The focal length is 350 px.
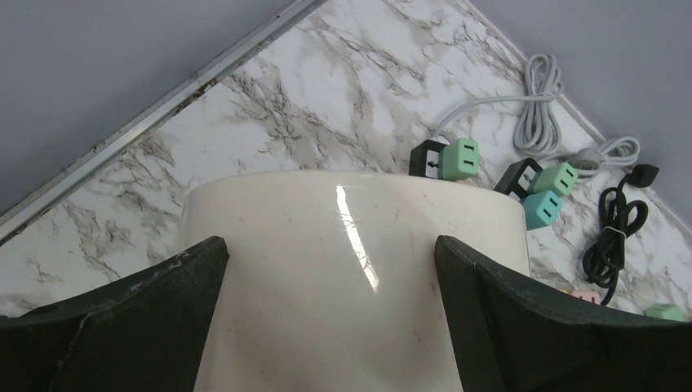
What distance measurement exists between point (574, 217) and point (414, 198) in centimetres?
47.0

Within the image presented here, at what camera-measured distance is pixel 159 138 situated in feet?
1.203

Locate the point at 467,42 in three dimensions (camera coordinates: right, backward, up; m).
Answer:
(0.178, -0.527, 0.236)

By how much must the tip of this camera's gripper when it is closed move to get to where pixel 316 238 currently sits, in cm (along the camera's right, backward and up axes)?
(-0.6, 0.4, 0.3)

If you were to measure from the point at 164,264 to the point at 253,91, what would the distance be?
337 mm

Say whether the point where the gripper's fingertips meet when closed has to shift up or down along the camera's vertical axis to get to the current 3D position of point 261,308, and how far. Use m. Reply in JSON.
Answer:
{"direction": "down", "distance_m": 0.025}

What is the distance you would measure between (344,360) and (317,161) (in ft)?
0.973

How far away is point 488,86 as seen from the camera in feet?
1.705

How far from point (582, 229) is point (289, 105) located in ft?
1.483

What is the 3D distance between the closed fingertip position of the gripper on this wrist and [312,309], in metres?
0.027

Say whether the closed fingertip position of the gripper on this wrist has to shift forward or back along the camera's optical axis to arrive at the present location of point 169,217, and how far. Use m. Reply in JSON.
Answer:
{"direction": "forward", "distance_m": 0.204}

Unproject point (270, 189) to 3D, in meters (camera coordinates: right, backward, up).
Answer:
(-0.034, -0.151, 0.005)

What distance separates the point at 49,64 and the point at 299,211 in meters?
0.258

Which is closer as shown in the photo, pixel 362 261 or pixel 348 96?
pixel 362 261

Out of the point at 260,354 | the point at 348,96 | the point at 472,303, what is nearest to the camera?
the point at 472,303

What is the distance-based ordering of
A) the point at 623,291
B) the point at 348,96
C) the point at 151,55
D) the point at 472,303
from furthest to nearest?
the point at 623,291
the point at 348,96
the point at 151,55
the point at 472,303

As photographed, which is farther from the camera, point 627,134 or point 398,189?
point 627,134

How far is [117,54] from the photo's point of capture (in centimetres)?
30.8

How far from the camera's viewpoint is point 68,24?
9.89 inches

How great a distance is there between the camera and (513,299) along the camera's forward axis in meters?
0.083

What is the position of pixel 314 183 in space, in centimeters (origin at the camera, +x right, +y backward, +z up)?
(-1.5, -14.9, 0.7)

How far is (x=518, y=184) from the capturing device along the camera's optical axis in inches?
17.94

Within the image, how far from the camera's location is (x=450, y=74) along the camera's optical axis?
502 mm

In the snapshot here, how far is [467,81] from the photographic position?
20.03 inches

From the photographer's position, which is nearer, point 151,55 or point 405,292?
point 405,292

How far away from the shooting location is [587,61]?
511 mm

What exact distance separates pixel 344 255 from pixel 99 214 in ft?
0.999
